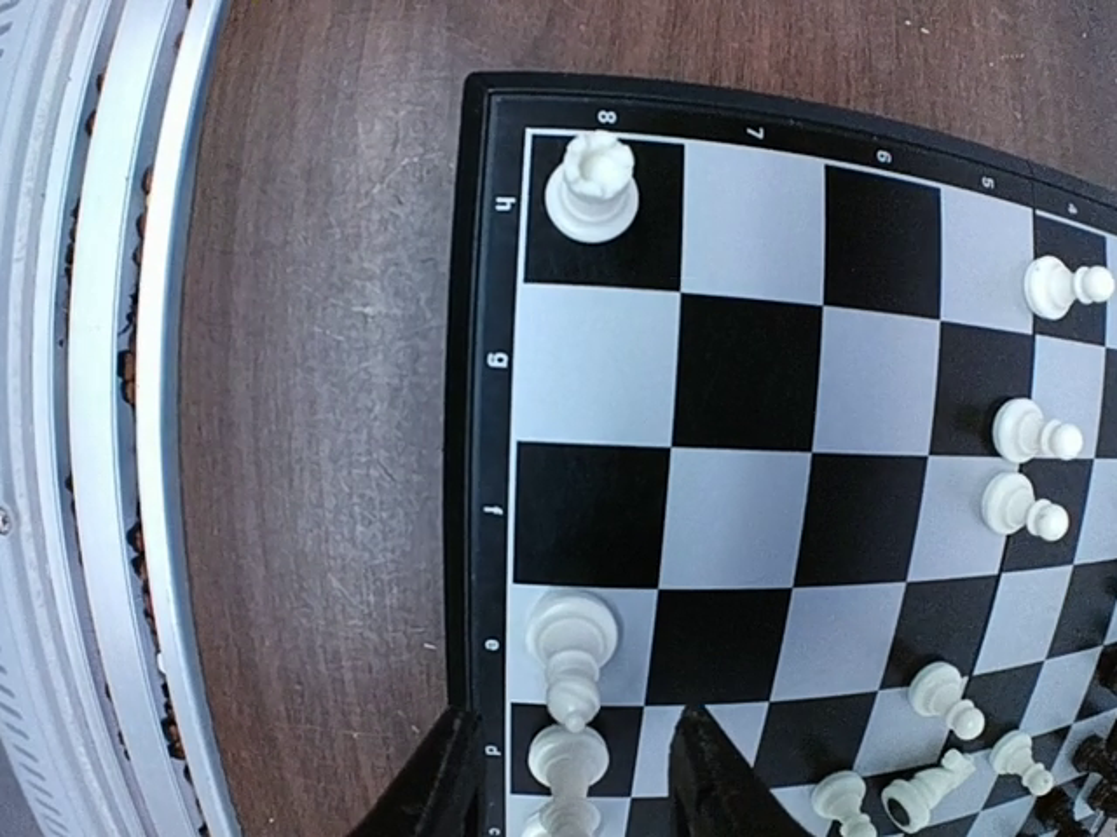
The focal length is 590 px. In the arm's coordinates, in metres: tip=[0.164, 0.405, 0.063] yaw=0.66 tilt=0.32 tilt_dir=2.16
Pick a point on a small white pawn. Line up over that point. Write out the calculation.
Small white pawn: at (936, 687)
Going straight down, the gripper lands at: (573, 656)
Error right in the picture ≈ 0.093 m
Error up in the picture ≈ -0.020 m
Picture right, in the arm's axes = (cos(yaw), sin(yaw)) = (cos(0.66), sin(0.66)) = (0.790, 0.613)
Picture up, in the arm's axes = (-sin(yaw), cos(yaw)) = (-0.613, 0.790)
Move = error right × picture right + error up × picture up = 0.093 × (0.790, 0.613) + (-0.020) × (-0.613, 0.790) = (0.086, 0.041) m
Target = tip + move = (0.164, 0.405) + (0.086, 0.041) = (0.250, 0.446) m
Distance to move = √(0.086² + 0.041²) = 0.095 m
Lined up already (within 0.02 m)? 0.095 ≥ 0.02, so no
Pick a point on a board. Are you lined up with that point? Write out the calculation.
Board: at (719, 414)
Going straight down, the gripper lands at: (573, 656)
Error right in the picture ≈ 0.031 m
Error up in the picture ≈ 0.051 m
Picture right, in the arm's axes = (cos(yaw), sin(yaw)) = (cos(0.66), sin(0.66)) = (0.790, 0.613)
Picture up, in the arm's axes = (-sin(yaw), cos(yaw)) = (-0.613, 0.790)
Move = error right × picture right + error up × picture up = 0.031 × (0.790, 0.613) + 0.051 × (-0.613, 0.790) = (-0.007, 0.059) m
Target = tip + move = (0.164, 0.405) + (-0.007, 0.059) = (0.157, 0.464) m
Distance to move = √((-0.007)² + 0.059²) = 0.059 m
Lined up (within 0.02 m)? 0.059 ≥ 0.02, so no
